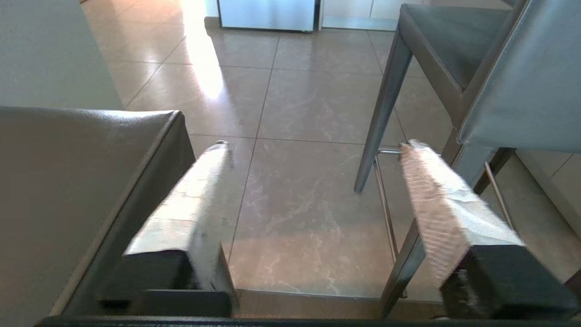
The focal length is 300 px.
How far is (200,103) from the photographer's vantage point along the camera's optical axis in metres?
1.31

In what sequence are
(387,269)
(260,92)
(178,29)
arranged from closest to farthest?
(387,269) → (260,92) → (178,29)

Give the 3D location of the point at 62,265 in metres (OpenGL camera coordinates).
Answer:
(-0.139, -0.059, -0.176)

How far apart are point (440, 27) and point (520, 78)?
27.8 centimetres

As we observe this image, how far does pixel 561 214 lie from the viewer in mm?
922

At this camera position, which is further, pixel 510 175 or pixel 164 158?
pixel 510 175

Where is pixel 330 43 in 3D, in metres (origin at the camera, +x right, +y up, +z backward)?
(0.242, 0.770, -1.835)

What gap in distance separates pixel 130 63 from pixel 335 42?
3.927ft

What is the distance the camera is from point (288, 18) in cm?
186.4

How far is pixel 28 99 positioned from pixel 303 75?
1.13m

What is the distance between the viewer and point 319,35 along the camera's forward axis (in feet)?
6.27

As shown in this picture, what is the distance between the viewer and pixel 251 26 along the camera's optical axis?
6.252ft

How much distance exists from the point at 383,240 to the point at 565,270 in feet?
1.59

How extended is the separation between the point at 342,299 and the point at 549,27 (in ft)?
2.17

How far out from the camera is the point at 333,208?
0.92 meters

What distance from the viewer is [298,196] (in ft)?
3.13

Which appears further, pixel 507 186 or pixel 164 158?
pixel 507 186

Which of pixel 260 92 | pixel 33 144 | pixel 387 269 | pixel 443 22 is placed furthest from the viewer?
pixel 260 92

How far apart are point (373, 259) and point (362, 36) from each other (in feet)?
5.26

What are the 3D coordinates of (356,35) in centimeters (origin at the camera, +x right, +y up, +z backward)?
(43.0, 86.9, -194.0)

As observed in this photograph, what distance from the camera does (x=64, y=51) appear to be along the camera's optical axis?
31.66 inches

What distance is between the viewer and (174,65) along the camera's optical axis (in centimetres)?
156.3
